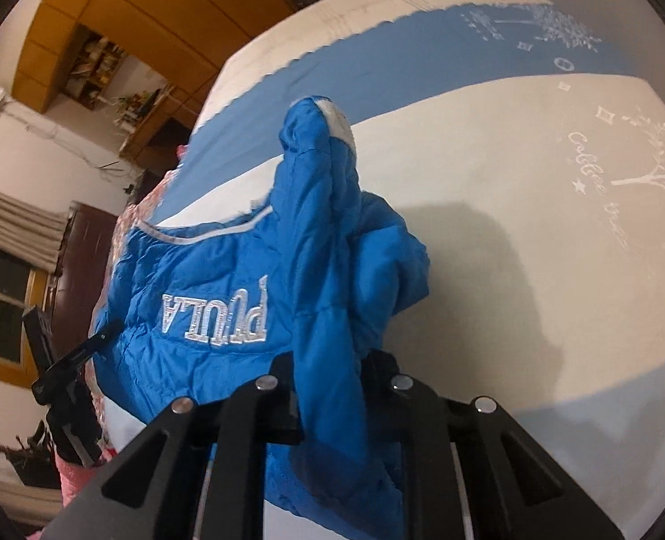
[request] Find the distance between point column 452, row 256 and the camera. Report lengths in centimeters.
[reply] 23 centimeters
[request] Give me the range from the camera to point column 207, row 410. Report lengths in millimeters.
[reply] 70 millimeters
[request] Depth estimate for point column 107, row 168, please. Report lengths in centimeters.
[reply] 210 centimeters
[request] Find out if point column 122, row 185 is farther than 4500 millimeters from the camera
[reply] no
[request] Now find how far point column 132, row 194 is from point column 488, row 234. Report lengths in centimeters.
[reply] 302 centimeters
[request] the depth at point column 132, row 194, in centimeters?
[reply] 220 centimeters
